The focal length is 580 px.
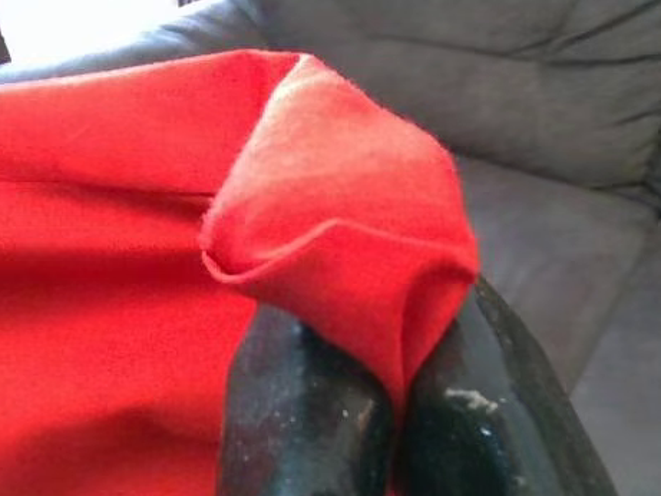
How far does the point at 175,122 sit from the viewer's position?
87 millimetres

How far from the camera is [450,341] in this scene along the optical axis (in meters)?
0.06

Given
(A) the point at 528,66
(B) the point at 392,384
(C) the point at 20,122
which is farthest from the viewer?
(A) the point at 528,66

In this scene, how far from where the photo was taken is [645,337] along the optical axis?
49.2cm

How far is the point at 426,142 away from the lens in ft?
0.23

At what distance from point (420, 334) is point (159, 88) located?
54mm

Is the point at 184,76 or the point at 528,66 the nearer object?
the point at 184,76

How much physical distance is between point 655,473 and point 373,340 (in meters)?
0.42

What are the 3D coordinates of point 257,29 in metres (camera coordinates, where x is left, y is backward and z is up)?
(0.110, -0.872, 0.329)

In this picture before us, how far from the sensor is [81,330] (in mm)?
95

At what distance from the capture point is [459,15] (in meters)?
0.71

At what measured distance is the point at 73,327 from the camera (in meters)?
0.10

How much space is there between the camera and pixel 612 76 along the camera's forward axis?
654 mm

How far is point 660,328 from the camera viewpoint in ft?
1.63

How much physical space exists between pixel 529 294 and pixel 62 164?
49.6cm

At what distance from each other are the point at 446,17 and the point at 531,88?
13.5cm

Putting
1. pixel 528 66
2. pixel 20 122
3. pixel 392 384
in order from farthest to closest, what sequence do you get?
pixel 528 66 → pixel 20 122 → pixel 392 384

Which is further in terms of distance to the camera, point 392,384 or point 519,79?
point 519,79

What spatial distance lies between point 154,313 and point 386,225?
0.176ft

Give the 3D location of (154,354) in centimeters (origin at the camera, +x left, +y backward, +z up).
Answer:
(2.9, -9.4, -1.8)

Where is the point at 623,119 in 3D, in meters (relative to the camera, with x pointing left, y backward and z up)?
(-0.321, -0.660, 0.141)

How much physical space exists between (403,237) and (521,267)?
0.53 metres

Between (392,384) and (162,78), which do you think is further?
(162,78)
